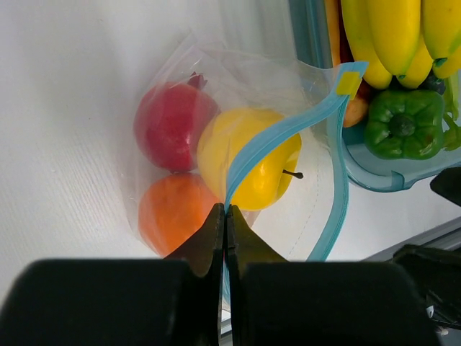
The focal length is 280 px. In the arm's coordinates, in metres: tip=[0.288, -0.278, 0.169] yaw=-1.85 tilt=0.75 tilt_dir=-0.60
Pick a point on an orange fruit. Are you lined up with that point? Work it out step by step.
Orange fruit: at (176, 205)
Going straight down, the gripper lands at: (201, 184)
Error right in the image ≈ -0.019 m
Error up in the image ≈ -0.017 m
Image right, in the arm's axes = (cos(yaw), sin(yaw)) = (cos(-1.85), sin(-1.85)) = (-0.276, -0.961)
Image up, in the arm's axes = (-sin(yaw), cos(yaw)) = (0.961, -0.276)
Move = error right × image right + error up × image up = -0.019 × (-0.276, -0.961) + (-0.017) × (0.961, -0.276) = (-0.011, 0.023) m
New position = tip + move = (0.288, -0.278) + (-0.011, 0.023) = (0.277, -0.255) m
Length of the move = √((-0.011)² + 0.023²) = 0.025 m
Lined up (within 0.02 m)? 0.025 ≥ 0.02, so no
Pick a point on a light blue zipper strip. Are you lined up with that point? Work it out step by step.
Light blue zipper strip: at (268, 140)
Going straight down, the gripper lands at: (201, 184)
Error right in the image ≈ 0.015 m
Error up in the image ≈ 0.039 m
Image right, in the arm's axes = (cos(yaw), sin(yaw)) = (cos(-1.85), sin(-1.85)) = (-0.276, -0.961)
Image up, in the arm's axes = (-sin(yaw), cos(yaw)) = (0.961, -0.276)
Move = error right × image right + error up × image up = 0.015 × (-0.276, -0.961) + 0.039 × (0.961, -0.276) = (0.033, -0.025) m
New position = tip + move = (0.288, -0.278) + (0.033, -0.025) = (0.321, -0.303) m
Length of the move = √(0.033² + (-0.025)²) = 0.041 m
Lined up (within 0.02 m)? 0.041 ≥ 0.02, so no
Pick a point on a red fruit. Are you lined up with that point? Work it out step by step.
Red fruit: at (175, 111)
Going straight down, the gripper lands at: (201, 184)
Error right in the image ≈ -0.018 m
Error up in the image ≈ 0.056 m
Image right, in the arm's axes = (cos(yaw), sin(yaw)) = (cos(-1.85), sin(-1.85)) = (-0.276, -0.961)
Image up, in the arm's axes = (-sin(yaw), cos(yaw)) = (0.961, -0.276)
Move = error right × image right + error up × image up = -0.018 × (-0.276, -0.961) + 0.056 × (0.961, -0.276) = (0.059, 0.002) m
New position = tip + move = (0.288, -0.278) + (0.059, 0.002) = (0.347, -0.276) m
Length of the move = √(0.059² + 0.002²) = 0.059 m
Lined up (within 0.02 m)? 0.059 ≥ 0.02, so no
